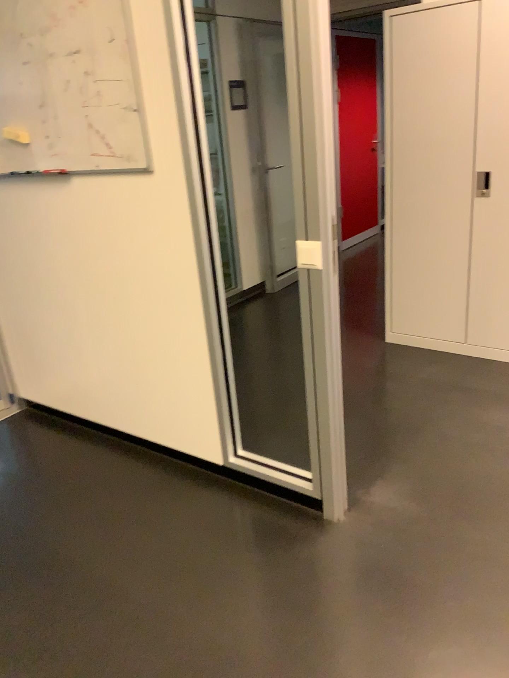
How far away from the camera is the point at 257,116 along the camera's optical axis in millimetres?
4551

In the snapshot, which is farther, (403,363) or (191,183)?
(403,363)

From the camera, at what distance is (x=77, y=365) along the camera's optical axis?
2758 millimetres

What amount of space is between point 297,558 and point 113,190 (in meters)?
1.53

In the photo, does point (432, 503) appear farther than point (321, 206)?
Yes

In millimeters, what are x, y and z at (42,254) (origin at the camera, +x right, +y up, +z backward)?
(-998, 366, -2676)

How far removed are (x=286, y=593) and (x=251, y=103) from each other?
12.3 feet

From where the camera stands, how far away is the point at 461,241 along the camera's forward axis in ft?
10.4

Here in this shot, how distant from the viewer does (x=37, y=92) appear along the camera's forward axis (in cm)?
224

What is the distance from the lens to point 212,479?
2410 mm

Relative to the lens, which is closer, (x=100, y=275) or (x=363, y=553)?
(x=363, y=553)

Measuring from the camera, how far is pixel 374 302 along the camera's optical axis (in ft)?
14.7

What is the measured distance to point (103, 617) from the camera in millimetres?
1788

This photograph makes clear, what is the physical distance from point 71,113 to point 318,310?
1.22 metres

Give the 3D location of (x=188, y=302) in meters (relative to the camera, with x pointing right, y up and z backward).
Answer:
(-0.25, 0.11, -2.15)

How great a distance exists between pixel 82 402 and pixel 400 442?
5.12ft

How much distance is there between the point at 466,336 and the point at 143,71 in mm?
2342

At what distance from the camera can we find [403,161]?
10.5 ft

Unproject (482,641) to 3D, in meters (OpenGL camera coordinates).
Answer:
(0.64, -0.87, -1.59)

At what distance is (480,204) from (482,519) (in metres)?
1.75

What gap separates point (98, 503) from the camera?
7.65ft

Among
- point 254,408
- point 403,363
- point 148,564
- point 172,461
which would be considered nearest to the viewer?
point 148,564

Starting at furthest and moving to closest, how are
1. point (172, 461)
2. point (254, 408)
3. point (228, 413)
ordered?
point (254, 408) > point (172, 461) > point (228, 413)
